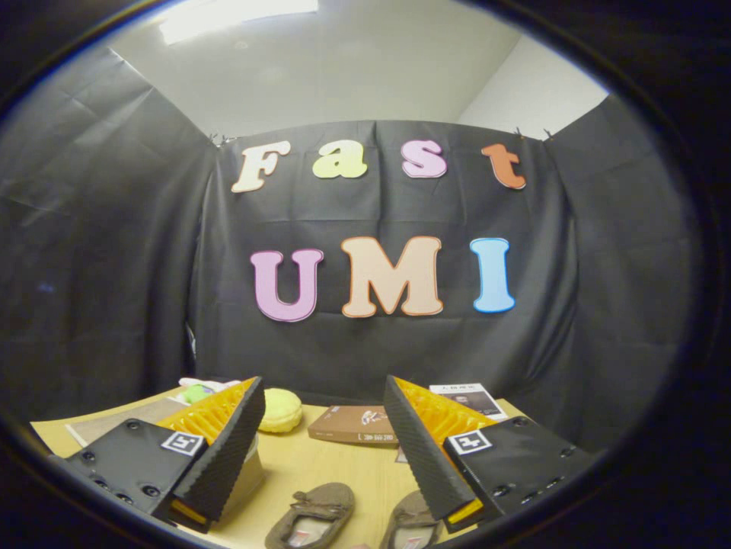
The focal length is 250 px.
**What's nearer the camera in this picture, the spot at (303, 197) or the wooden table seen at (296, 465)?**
The wooden table seen at (296, 465)

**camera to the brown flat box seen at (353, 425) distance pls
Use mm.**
About 500 mm

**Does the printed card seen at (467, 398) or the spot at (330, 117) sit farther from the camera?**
The spot at (330, 117)

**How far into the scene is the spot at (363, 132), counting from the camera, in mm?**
About 1066 mm

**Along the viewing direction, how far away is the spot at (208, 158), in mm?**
About 1023 mm

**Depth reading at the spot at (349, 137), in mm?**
About 1069 mm

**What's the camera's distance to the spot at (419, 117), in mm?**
About 1572 mm

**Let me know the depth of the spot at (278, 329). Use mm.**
About 935 mm

